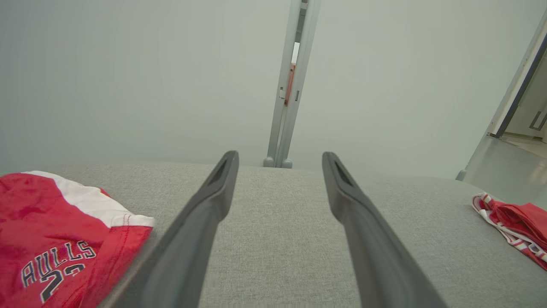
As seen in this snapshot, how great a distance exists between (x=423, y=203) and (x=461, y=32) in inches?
27.82

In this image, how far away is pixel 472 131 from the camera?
3.002 ft

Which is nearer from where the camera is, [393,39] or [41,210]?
[41,210]

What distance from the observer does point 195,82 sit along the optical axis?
0.648m

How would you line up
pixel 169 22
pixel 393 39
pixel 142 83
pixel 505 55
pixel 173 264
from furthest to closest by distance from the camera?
pixel 505 55, pixel 393 39, pixel 142 83, pixel 169 22, pixel 173 264

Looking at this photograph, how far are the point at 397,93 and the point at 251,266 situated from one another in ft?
2.620

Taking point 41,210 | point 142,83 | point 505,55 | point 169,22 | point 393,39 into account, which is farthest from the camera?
point 505,55

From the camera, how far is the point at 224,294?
205 mm

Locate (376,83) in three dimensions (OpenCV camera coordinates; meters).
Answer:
(0.369, -0.227, 0.740)

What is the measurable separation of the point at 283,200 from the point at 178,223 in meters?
0.299

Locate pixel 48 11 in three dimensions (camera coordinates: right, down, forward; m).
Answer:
(-0.586, -0.352, 0.501)

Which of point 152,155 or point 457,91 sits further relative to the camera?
point 457,91

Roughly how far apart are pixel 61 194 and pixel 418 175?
119.5 cm

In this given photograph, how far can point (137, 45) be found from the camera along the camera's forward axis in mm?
577

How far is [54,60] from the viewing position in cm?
55.0

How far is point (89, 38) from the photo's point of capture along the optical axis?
0.546 m

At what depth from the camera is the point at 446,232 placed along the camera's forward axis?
13.58 inches

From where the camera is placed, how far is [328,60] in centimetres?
68.1

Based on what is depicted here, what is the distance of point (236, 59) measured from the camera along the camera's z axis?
642 millimetres

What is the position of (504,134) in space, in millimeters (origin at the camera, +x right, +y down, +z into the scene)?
(3602, -185, 3080)

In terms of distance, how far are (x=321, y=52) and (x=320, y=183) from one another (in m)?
0.446

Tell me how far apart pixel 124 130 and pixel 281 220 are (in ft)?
2.073

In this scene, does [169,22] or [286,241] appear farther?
[169,22]
